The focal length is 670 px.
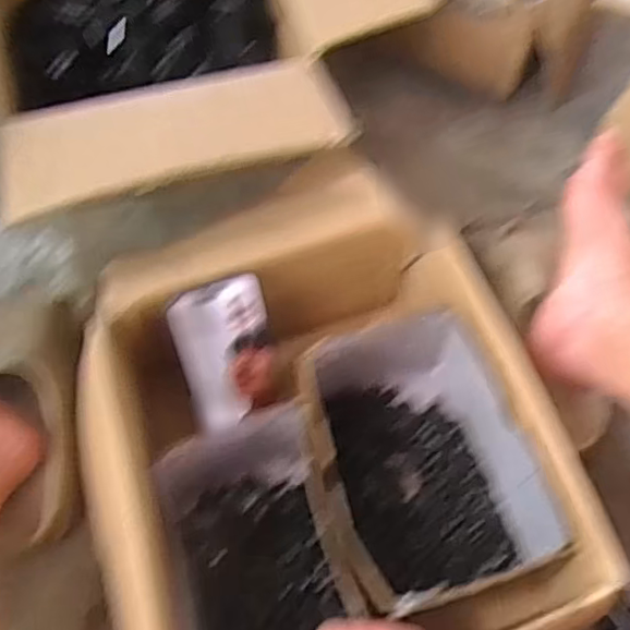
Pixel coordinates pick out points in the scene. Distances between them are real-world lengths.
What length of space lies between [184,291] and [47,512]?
0.698ft

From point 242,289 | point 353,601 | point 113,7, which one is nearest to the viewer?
point 353,601

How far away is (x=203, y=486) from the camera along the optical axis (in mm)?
571

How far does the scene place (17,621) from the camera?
0.51m

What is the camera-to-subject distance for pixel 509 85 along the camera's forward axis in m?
0.81

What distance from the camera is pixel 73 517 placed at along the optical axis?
1.835 feet

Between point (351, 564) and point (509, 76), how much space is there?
60.3 centimetres

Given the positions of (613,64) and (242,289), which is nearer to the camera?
(242,289)

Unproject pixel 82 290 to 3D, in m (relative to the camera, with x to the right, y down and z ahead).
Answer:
(-0.216, -0.023, 0.619)

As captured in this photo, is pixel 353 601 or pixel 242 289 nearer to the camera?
pixel 353 601

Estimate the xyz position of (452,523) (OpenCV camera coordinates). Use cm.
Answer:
(11.4, 17.3, 55.5)

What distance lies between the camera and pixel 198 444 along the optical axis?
57.0cm

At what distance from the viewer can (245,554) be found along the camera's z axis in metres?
0.54

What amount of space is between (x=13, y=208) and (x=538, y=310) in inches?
17.61

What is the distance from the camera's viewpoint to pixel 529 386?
1.638ft

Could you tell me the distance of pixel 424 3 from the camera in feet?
2.17

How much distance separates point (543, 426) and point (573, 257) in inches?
7.01

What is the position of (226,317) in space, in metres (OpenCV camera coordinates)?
(-0.072, 0.002, 0.542)

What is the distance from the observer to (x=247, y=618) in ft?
1.66

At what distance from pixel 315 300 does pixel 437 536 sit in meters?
0.22

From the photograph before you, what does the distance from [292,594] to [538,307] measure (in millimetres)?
318

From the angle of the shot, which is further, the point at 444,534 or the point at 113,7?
the point at 113,7

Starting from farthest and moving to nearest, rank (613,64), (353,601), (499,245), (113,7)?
(613,64), (113,7), (499,245), (353,601)
